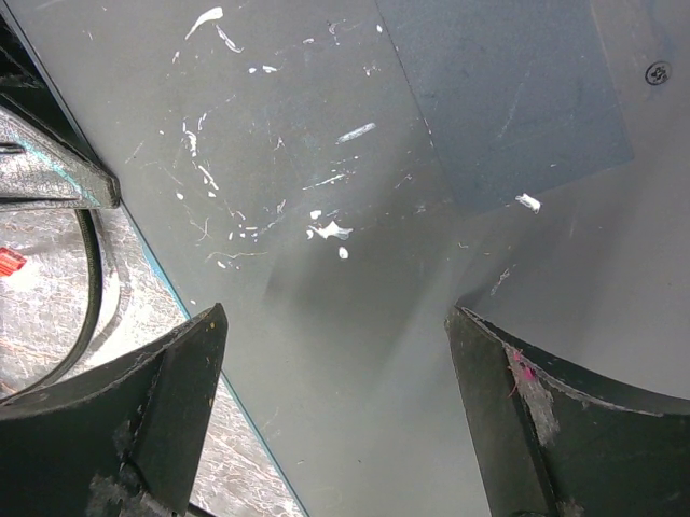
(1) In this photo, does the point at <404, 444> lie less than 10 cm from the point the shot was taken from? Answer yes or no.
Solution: No.
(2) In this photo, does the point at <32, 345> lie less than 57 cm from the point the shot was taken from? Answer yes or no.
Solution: Yes.
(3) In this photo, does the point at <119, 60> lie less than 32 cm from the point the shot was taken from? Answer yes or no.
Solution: Yes.
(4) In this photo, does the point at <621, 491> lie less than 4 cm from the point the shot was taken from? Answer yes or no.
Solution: No.
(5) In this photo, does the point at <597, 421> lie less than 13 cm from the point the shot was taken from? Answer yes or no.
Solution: Yes.
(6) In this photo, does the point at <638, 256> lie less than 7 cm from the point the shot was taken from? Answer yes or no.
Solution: No.
